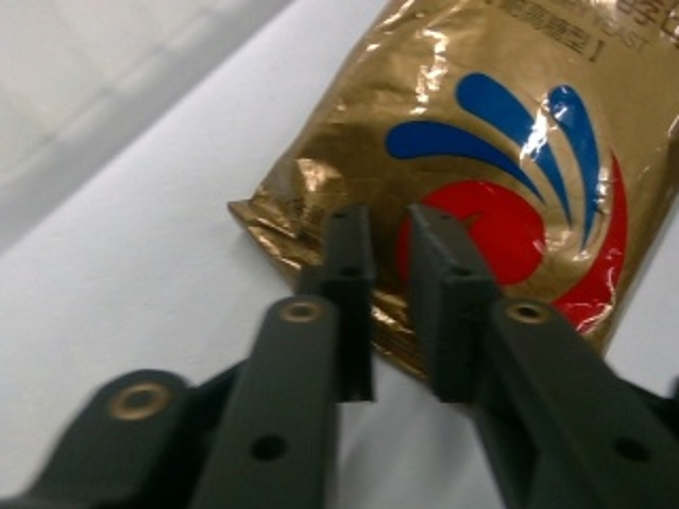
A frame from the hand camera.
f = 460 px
distance camera to the spot at pixel [484, 136] (inches) ... 4
distance from camera to the spot at pixel [529, 215] (inches) ... 4
estimated 3D distance, the spot at pixel [529, 215] to the spot at pixel [200, 200] (inches) ... 4
farther object (the spot at pixel [514, 435] | the spot at pixel [200, 200]) ... spot at pixel [200, 200]
true distance the spot at pixel [484, 136] to the spot at pixel [276, 98] (inches) ... 3
the spot at pixel [514, 435]–the spot at pixel [486, 189] distance (inches) ... 2
